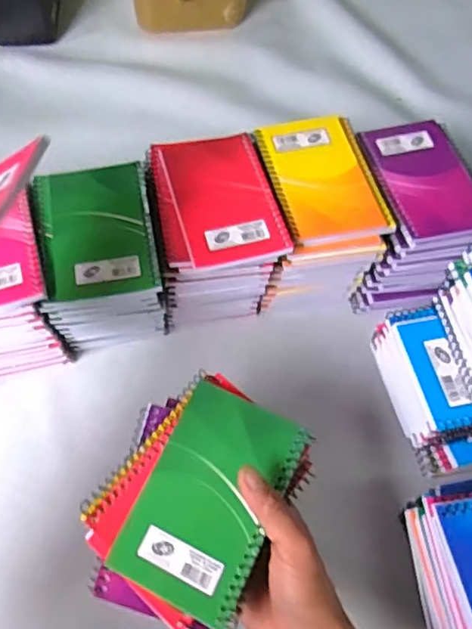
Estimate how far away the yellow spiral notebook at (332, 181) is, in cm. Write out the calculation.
Opposite edges: (299, 120), (347, 240)
Actual span: about 11.3 cm
Apparent span = sqrt((347 - 299)^2 + (240 - 120)^2) = 129 px
Focal length: about 580 px
Distance from the camera = focal length * actual span / apparent span = 580 * 11.3 / 129 = 50.8 cm
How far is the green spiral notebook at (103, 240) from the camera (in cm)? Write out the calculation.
Opposite edges: (83, 169), (105, 297)
Actual span: about 10.6 cm
Apparent span = sqrt((105 - 83)^2 + (297 - 169)^2) = 130 px
Distance from the camera = focal length * actual span / apparent span = 580 * 10.6 / 130 = 47.3 cm
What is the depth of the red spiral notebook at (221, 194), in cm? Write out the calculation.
Opposite edges: (210, 138), (232, 266)
Actual span: about 10.9 cm
Apparent span = sqrt((232 - 210)^2 + (266 - 138)^2) = 130 px
Distance from the camera = focal length * actual span / apparent span = 580 * 10.9 / 130 = 48.6 cm
